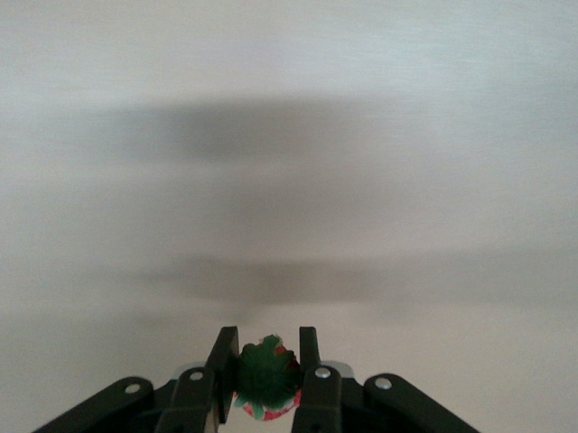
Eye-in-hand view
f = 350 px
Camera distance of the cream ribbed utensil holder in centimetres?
cream ribbed utensil holder not visible
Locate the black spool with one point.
no black spool in this image
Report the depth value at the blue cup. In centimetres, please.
blue cup not visible
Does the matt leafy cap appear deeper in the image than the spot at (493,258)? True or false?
false
